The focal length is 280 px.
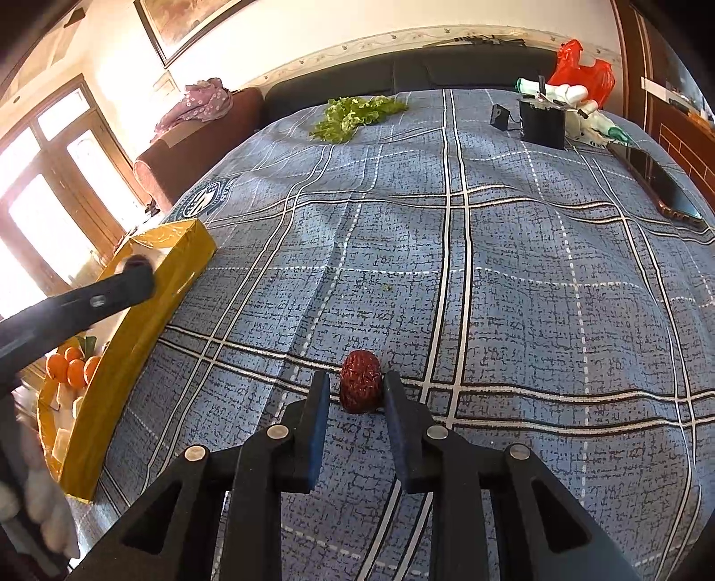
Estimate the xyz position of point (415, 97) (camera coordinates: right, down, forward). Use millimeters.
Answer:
(117, -396, 393)

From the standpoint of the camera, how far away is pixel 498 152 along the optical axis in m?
0.203

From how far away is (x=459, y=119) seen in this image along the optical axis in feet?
0.983

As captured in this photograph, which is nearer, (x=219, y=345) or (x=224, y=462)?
(x=224, y=462)

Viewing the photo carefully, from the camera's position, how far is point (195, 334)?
0.190 meters

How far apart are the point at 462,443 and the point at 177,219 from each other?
48.2cm

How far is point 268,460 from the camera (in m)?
0.062

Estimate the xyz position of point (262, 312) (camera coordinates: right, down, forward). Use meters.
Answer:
(-0.062, 0.002, 0.181)

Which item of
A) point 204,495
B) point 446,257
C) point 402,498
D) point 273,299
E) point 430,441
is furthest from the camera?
point 273,299

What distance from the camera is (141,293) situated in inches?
4.51

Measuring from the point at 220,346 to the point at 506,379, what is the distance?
0.175m

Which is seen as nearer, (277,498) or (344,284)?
(277,498)

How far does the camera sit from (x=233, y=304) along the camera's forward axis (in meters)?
0.196

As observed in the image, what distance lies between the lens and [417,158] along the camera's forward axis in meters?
0.229

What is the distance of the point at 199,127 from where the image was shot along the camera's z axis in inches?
40.91

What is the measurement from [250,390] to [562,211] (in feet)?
0.799

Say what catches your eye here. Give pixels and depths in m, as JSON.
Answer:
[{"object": "wrinkled red date", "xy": [360, 380], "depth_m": 0.114}, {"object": "yellow box", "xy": [134, 322], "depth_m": 0.176}]

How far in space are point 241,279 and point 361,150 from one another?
0.193 metres
